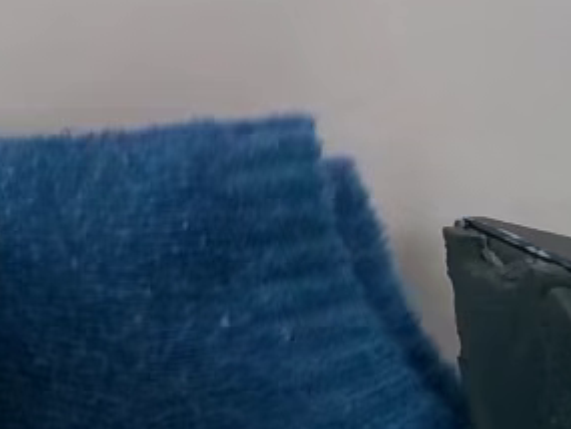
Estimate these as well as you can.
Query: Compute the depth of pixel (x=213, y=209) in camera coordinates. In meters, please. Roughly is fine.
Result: 0.10 m
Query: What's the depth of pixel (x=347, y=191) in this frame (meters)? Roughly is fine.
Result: 0.11 m
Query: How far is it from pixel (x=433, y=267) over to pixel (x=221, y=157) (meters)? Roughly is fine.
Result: 0.03 m
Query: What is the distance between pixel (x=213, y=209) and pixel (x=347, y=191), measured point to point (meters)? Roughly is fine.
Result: 0.02 m
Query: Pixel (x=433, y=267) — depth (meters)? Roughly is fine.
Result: 0.10 m
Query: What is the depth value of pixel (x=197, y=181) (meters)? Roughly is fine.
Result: 0.10 m
